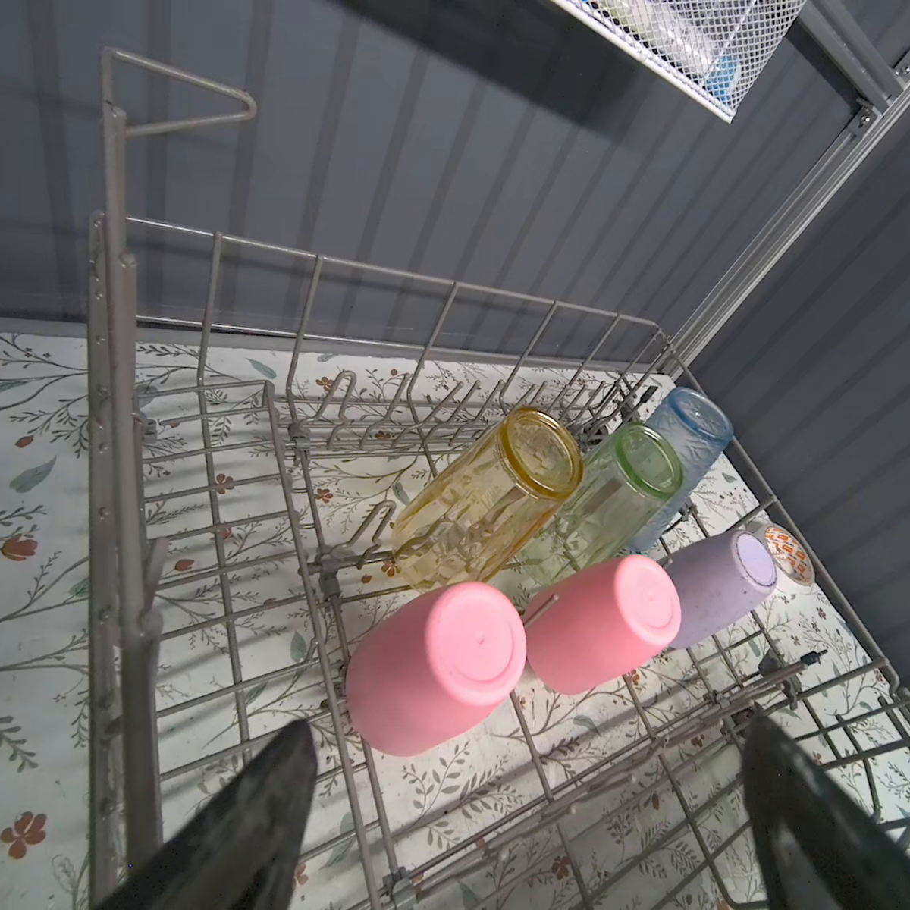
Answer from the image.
Assuming x increases rightward, does the lilac tumbler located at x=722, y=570 have a smaller x-coordinate than the image's centre pixel?
no
If the gripper closed right now aiming at the pink cup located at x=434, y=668, on which side of the gripper, from the camera's view, would the pink cup be left behind, right or left?
left
Suppose a detector swapped the horizontal pixel positions of the pink cup and the lilac tumbler, with x growing rightward. Would the x-value it gives the lilac tumbler be too small or too large?
too small
